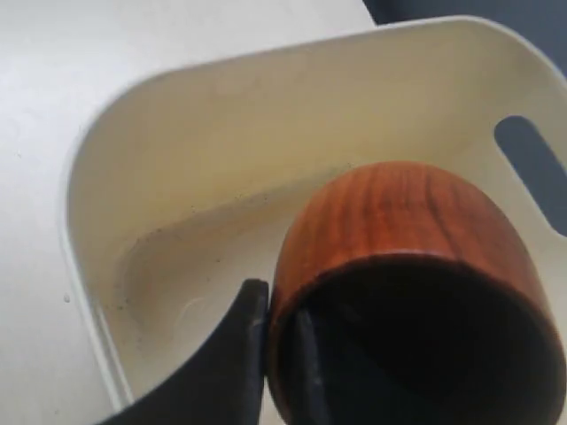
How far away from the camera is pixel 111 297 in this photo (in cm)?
23.8

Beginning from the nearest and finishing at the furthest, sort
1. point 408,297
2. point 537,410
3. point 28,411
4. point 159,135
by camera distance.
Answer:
point 537,410 < point 408,297 < point 159,135 < point 28,411

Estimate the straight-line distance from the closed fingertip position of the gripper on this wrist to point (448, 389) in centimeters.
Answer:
5.2

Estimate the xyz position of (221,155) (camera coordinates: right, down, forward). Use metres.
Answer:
(-0.031, -0.019, 0.218)

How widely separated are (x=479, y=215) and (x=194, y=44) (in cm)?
28.1

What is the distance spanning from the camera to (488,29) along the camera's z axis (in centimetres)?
21.6

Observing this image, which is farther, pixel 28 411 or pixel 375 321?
pixel 28 411

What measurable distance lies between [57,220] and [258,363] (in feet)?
0.688

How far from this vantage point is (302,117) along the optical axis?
0.739 feet

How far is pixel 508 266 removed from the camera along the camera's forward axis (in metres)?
0.089

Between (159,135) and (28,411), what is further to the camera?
(28,411)

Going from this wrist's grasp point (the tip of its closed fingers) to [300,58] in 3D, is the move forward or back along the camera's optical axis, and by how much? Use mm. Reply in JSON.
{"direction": "forward", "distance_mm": 60}

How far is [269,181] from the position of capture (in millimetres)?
282

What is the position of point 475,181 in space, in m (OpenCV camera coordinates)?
(0.122, -0.008, 0.278)

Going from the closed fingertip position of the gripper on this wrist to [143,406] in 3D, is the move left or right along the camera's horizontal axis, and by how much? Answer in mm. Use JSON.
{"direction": "left", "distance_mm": 19}

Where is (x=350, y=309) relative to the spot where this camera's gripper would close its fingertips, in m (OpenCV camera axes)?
(0.021, 0.003, 0.012)

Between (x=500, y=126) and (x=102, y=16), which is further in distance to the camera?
(x=102, y=16)

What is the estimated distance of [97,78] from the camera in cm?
29.2

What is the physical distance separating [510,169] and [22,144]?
0.286 meters

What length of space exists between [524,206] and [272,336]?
0.710 feet

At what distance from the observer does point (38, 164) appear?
25.6 centimetres

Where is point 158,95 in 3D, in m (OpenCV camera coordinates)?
(-0.044, -0.035, 0.154)

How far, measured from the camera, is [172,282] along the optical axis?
254mm

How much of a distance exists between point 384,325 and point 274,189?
0.556 ft

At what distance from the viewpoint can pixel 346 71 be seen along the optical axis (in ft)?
0.676

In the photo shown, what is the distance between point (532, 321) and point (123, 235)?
0.195 meters

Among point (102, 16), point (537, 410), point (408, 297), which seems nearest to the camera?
point (537, 410)
